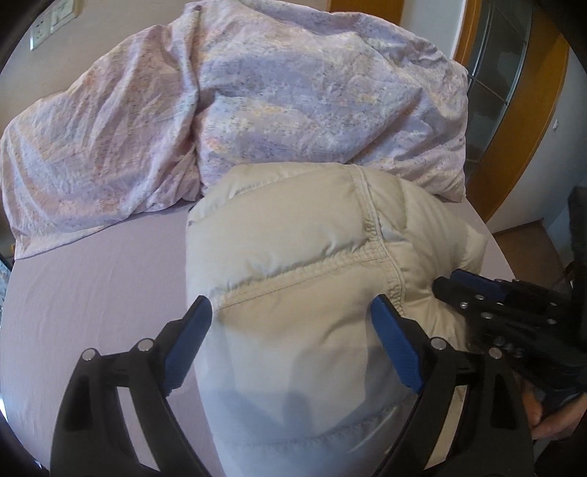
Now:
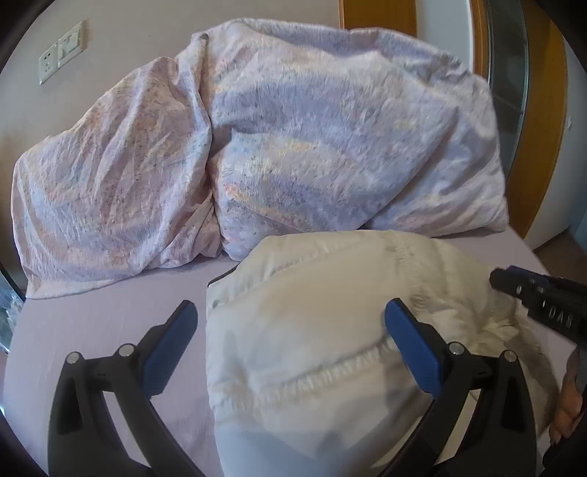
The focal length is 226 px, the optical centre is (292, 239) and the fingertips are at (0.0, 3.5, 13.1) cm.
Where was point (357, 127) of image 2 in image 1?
[323, 97]
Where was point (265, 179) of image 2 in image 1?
[241, 136]
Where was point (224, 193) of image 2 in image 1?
[206, 146]
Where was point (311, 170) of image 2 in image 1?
[281, 129]
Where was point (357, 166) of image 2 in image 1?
[320, 129]
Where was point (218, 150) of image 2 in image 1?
[202, 109]
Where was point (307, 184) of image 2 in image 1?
[277, 141]
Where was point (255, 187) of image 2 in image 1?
[233, 142]
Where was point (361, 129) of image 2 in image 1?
[327, 99]
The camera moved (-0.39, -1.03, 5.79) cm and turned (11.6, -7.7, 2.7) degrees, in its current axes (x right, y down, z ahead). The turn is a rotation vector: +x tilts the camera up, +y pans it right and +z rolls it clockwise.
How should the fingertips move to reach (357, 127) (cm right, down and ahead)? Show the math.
Same point in image 1: (323, 97)
Lens distortion: too large to triangulate
Estimated depth ≈ 23.9 cm
Right of the camera ≈ 7.7 cm
Down from the camera ≈ -13.4 cm
From the fingertips = (right, down, depth) - fingertips = (7.7, -13.4, 23.9) - (0.0, 3.5, 13.1) = (7.7, -16.9, 10.8) cm
Would the fingertips close on that exact spot? no
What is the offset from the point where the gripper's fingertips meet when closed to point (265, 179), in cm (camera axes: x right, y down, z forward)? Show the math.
Same point in image 1: (241, 136)
Lens distortion: too large to triangulate
Estimated depth ≈ 26.0 cm
Right of the camera ≈ -3.2 cm
Down from the camera ≈ -7.1 cm
From the fingertips = (right, down, depth) - fingertips = (-3.2, -7.1, 26.0) - (0.0, 3.5, 13.1) = (-3.2, -10.6, 12.9) cm
Would the fingertips close on that exact spot? no
